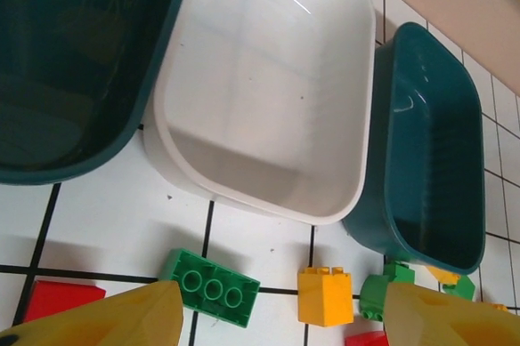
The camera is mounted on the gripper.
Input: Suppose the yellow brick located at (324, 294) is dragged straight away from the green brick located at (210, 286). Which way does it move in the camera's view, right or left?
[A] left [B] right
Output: B
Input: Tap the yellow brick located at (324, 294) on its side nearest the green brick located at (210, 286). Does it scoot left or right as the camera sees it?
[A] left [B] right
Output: B
